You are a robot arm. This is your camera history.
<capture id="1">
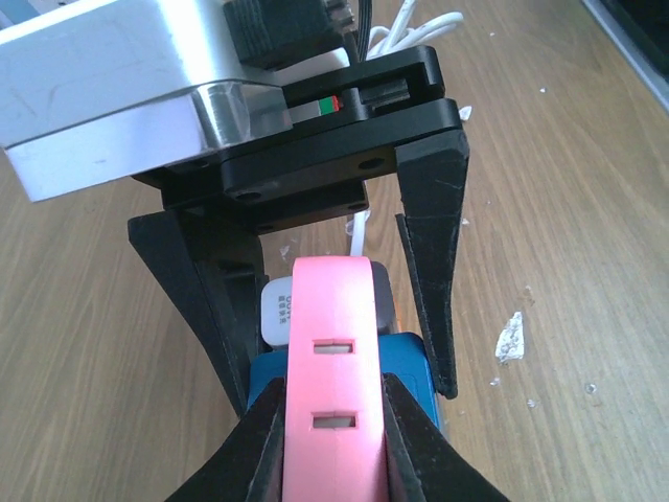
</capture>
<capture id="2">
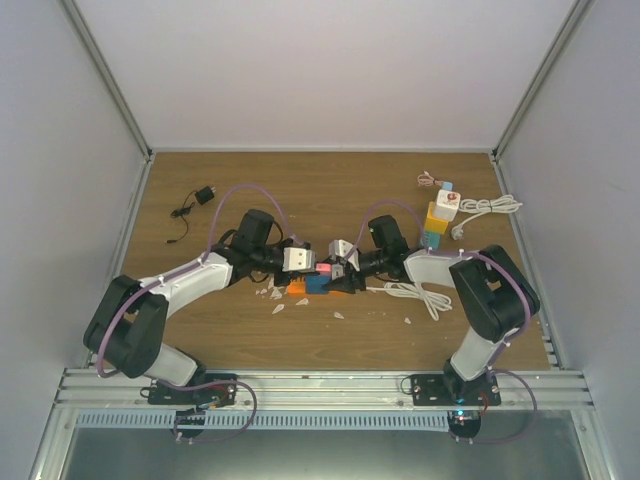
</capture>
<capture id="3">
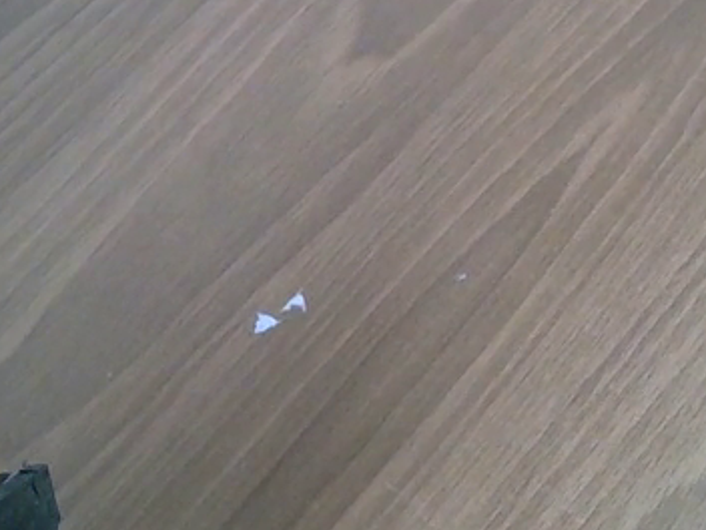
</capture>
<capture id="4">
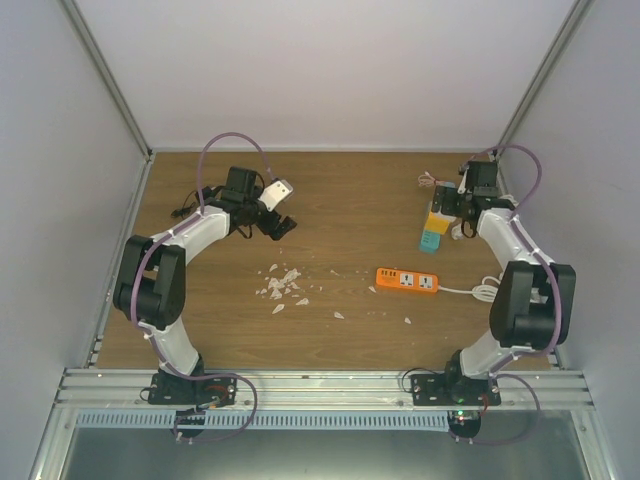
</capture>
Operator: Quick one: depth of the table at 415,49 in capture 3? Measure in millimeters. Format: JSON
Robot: {"estimate_mm": 228}
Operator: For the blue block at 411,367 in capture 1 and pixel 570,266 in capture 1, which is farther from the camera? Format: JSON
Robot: {"estimate": "pixel 570,266 in capture 1"}
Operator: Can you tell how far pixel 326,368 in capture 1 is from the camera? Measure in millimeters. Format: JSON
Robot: {"estimate_mm": 71}
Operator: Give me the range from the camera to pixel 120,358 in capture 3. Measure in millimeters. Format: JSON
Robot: {"estimate_mm": 210}
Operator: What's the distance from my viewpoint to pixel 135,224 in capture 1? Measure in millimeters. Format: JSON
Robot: {"estimate_mm": 124}
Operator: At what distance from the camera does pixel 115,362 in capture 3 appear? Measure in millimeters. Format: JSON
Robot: {"estimate_mm": 210}
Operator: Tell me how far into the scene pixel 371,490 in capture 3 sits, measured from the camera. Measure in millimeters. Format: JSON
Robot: {"estimate_mm": 193}
